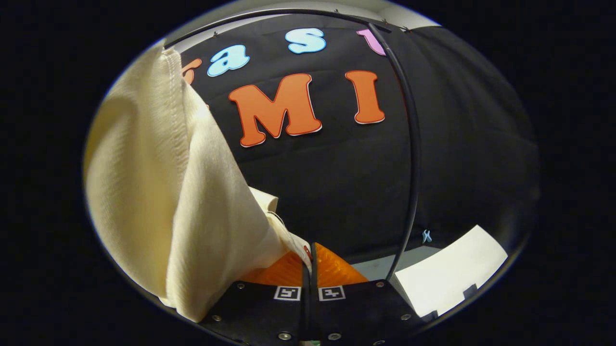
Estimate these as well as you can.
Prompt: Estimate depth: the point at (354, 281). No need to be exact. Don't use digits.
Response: Seven centimetres.

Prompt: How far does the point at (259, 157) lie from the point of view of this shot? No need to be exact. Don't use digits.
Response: Sixty centimetres.

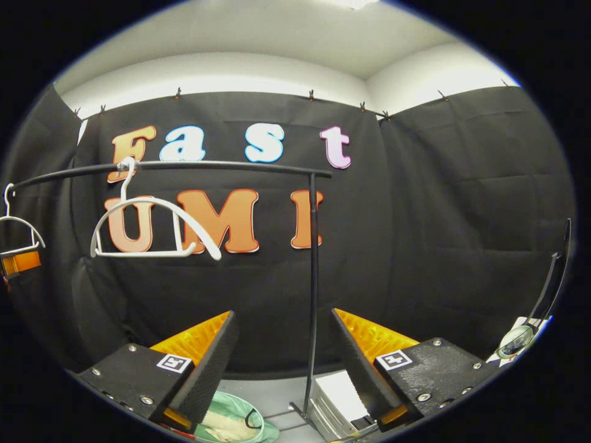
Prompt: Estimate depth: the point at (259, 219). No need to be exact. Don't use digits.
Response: Eighty-four centimetres.

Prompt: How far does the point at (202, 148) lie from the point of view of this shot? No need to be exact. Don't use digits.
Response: Eighty-one centimetres.

